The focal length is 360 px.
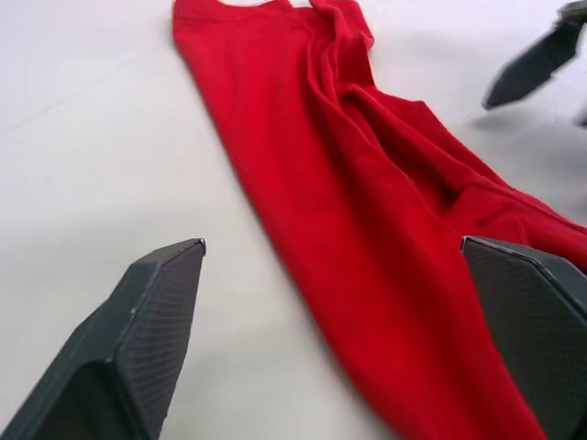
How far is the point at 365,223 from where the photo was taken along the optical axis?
188mm

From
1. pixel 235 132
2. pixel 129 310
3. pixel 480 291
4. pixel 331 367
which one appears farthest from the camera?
pixel 235 132

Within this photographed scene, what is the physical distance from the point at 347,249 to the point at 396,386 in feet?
0.217

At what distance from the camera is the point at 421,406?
129 millimetres

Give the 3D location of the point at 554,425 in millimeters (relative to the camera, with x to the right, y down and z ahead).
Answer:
(47, 37, 64)

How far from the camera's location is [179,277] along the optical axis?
79 millimetres

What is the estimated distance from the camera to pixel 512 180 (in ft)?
0.715

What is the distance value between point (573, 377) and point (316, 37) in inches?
11.77

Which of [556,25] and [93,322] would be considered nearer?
[93,322]

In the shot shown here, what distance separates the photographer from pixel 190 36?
0.964ft

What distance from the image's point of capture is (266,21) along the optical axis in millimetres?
316

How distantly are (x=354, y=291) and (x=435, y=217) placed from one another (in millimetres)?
59

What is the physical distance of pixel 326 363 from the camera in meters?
0.146

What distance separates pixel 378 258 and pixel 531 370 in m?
0.107

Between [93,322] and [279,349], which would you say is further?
[279,349]

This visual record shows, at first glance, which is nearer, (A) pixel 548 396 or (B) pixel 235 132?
(A) pixel 548 396

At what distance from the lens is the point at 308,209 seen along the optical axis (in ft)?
0.635

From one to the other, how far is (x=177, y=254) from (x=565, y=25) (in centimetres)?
29.7

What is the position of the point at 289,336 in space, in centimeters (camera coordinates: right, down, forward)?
(-0.2, 4.9, 15.1)

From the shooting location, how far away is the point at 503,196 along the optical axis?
0.189 metres

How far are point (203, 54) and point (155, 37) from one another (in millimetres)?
62

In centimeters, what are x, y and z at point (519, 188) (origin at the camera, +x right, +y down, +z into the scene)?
(13.5, -1.9, 21.4)

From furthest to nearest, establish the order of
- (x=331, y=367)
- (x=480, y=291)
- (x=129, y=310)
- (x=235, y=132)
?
(x=235, y=132) → (x=331, y=367) → (x=480, y=291) → (x=129, y=310)
